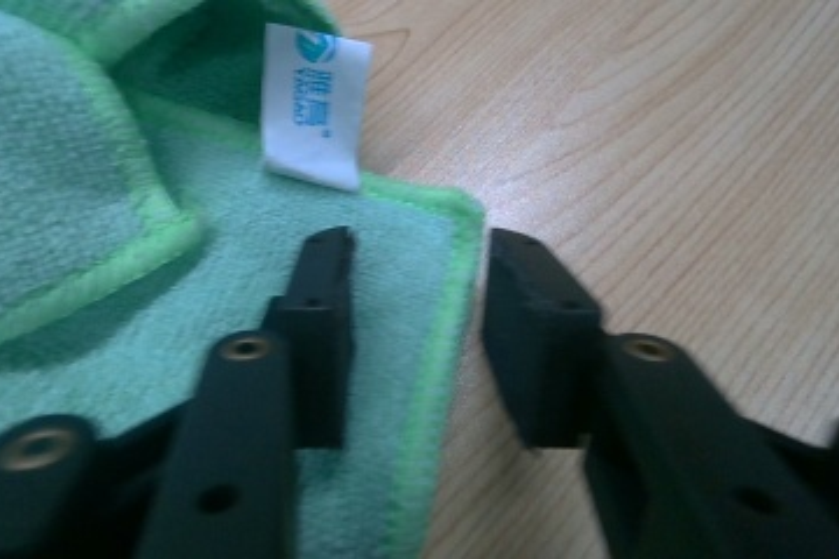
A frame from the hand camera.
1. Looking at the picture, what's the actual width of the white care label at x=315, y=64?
I'd estimate 2.2 cm.
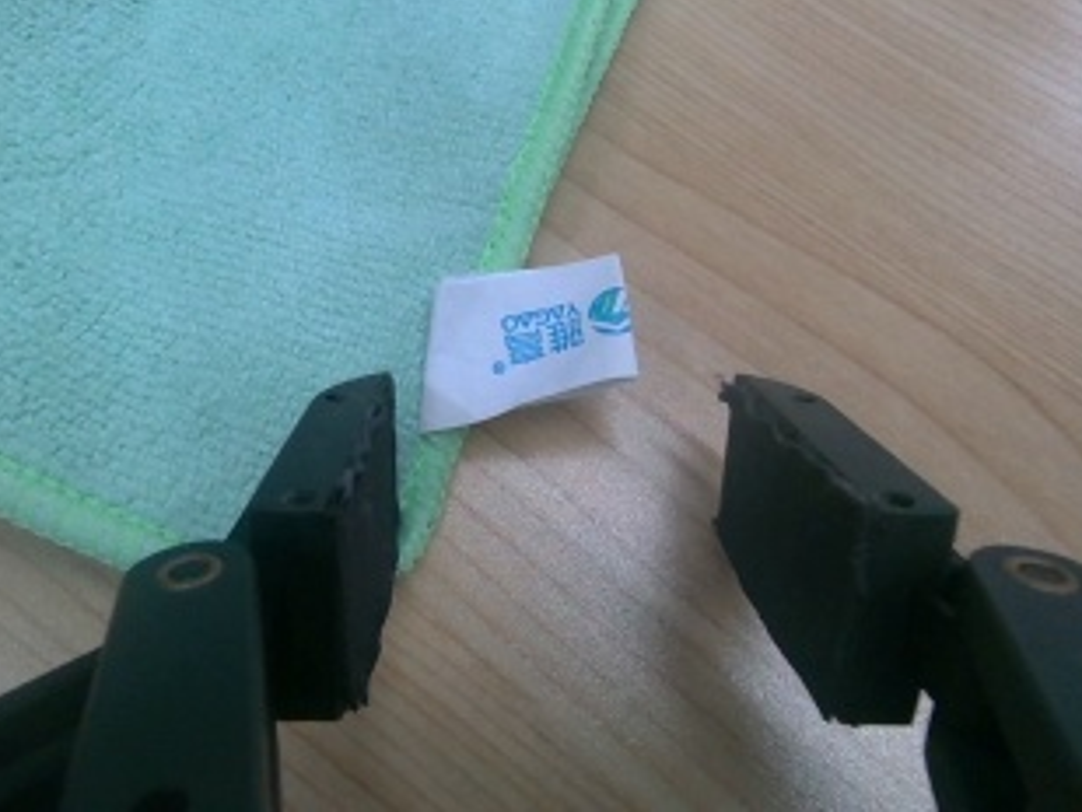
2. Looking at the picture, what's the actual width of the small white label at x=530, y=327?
I'd estimate 1.8 cm.
